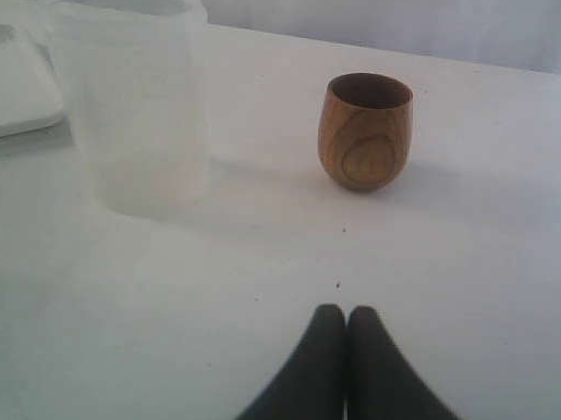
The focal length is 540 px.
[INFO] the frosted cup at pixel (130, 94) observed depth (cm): 32.8
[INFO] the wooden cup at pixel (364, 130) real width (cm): 7.1
